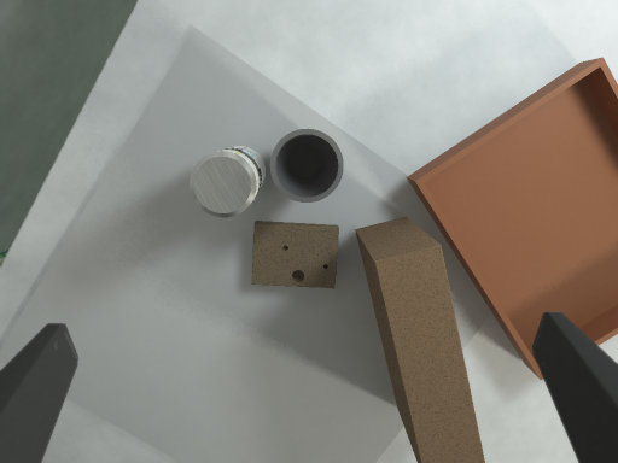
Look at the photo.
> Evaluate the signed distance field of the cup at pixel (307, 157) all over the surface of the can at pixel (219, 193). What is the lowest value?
roughly 1.0cm
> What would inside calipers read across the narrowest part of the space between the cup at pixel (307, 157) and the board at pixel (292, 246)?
roughly 4.3cm
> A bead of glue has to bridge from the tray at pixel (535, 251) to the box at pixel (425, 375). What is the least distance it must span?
roughly 2.3cm
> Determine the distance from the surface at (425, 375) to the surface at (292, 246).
roughly 18.5cm
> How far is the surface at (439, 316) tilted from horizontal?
roughly 0 deg
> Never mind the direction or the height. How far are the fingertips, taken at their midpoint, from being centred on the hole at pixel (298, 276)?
roughly 10.8cm
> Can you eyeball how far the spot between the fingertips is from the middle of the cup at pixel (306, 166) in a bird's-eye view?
roughly 1.4cm
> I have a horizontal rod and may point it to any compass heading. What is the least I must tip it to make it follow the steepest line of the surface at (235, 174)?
roughly 0 deg
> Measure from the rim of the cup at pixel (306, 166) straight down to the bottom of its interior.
roughly 8.6cm
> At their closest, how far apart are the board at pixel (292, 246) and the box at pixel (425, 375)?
roughly 1.8cm
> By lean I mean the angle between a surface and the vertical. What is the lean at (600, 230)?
roughly 90 deg
